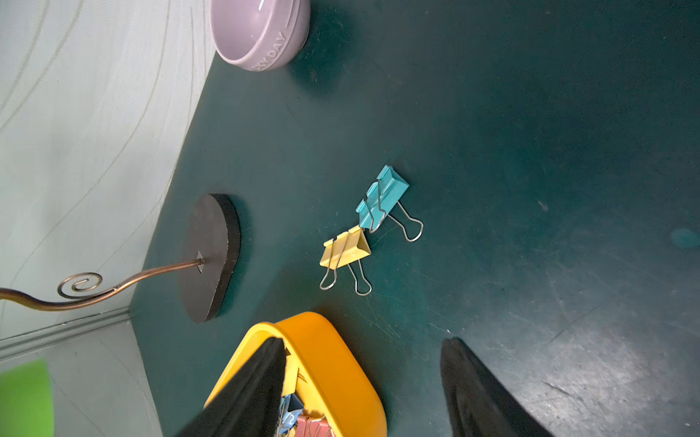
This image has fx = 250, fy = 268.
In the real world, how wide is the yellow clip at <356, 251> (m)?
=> 0.027 m
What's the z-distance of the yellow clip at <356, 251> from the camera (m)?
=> 0.227 m
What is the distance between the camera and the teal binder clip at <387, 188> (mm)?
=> 213 mm
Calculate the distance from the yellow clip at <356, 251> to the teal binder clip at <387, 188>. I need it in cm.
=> 6.1 cm
